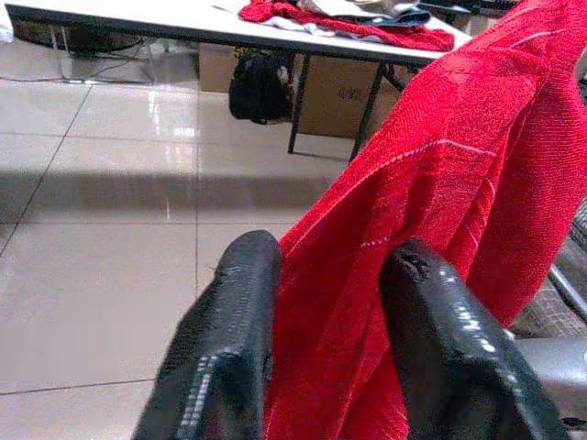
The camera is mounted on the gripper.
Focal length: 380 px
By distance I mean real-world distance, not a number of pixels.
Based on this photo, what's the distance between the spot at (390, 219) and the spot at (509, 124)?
approximately 0.046 meters
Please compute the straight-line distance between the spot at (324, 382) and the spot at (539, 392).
approximately 0.058 meters
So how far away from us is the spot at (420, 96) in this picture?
approximately 0.103 meters
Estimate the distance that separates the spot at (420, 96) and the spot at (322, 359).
approximately 0.079 meters
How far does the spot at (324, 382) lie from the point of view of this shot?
approximately 0.103 meters
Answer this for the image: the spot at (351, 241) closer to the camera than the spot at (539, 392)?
no
